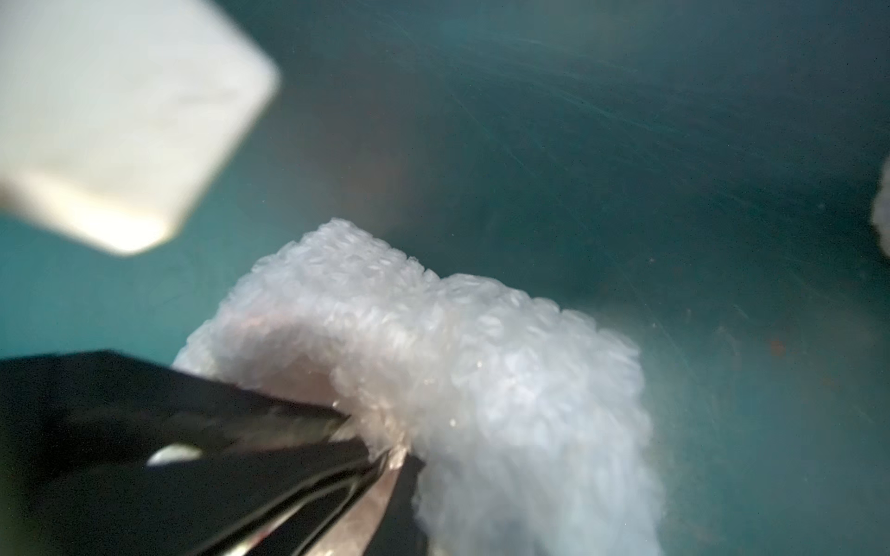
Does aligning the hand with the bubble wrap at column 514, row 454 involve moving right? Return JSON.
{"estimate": true}

